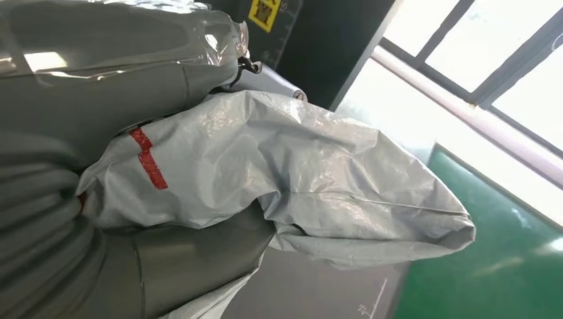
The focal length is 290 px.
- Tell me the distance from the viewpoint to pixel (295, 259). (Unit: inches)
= 10.0
